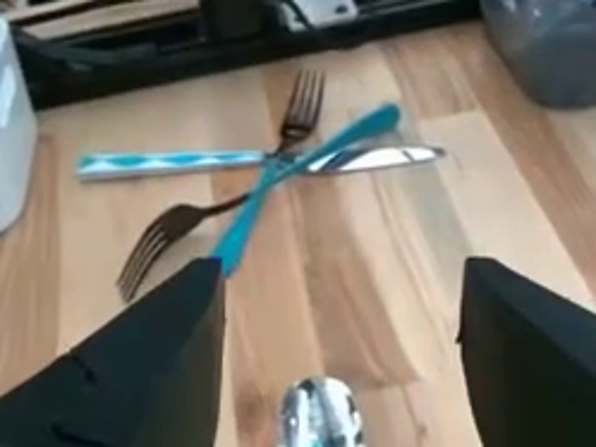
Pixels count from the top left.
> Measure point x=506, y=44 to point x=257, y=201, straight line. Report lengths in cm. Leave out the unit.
19.3
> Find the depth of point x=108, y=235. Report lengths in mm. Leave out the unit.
454
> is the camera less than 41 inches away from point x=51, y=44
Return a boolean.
true
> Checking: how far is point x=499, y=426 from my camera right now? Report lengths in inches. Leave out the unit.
3.7
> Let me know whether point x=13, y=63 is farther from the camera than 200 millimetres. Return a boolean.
true
